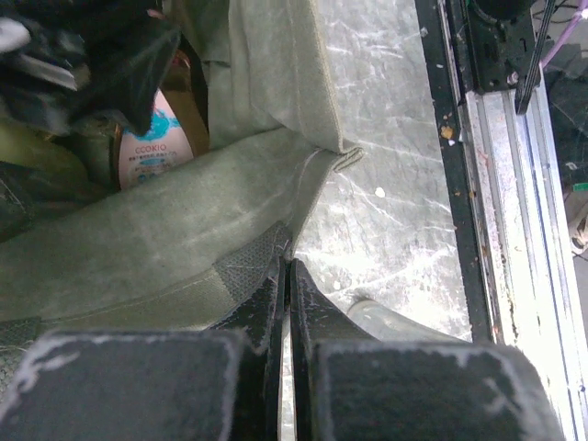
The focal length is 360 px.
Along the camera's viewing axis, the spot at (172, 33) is 18 cm out.
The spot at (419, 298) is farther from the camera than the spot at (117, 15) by 23 cm.
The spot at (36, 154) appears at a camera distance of 28 cm.
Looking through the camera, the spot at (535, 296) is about 38 cm away.
